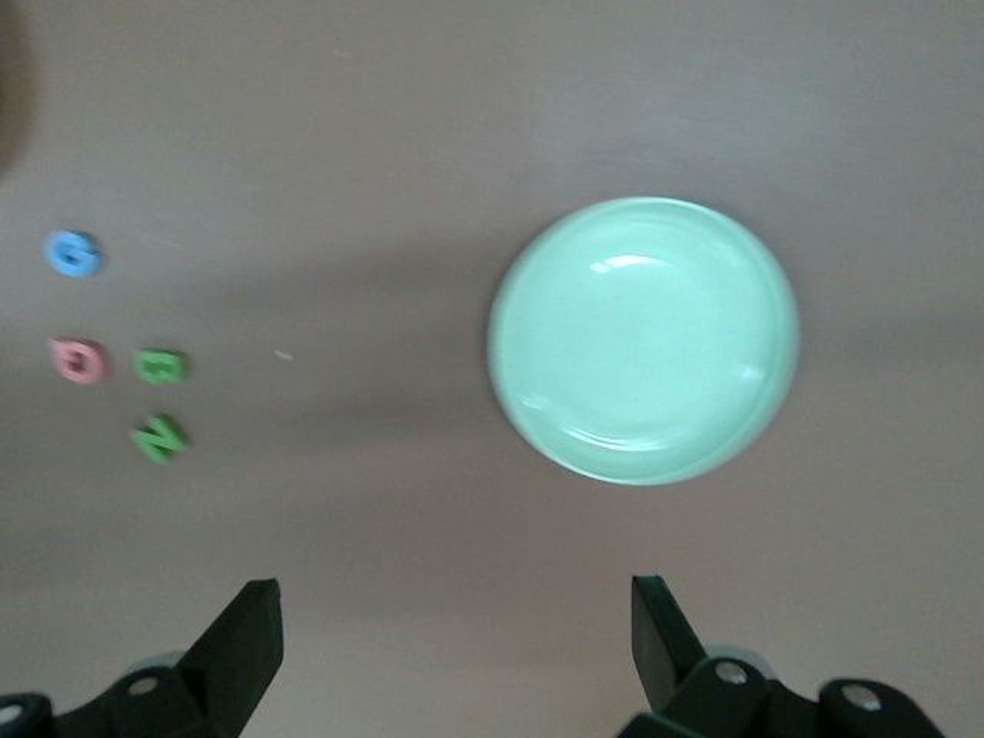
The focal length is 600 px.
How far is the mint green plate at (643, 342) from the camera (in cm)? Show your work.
Real span ≈ 20.4 cm
Opposite edges: (489, 341), (797, 341)
Span in the image = 797 - 489 = 308 px
Distance = focal length * real span / span in the image = 600 * 20.4 / 308 = 39.7 cm
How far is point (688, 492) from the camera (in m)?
0.452
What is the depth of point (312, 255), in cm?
42.3
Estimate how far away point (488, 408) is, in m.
0.445
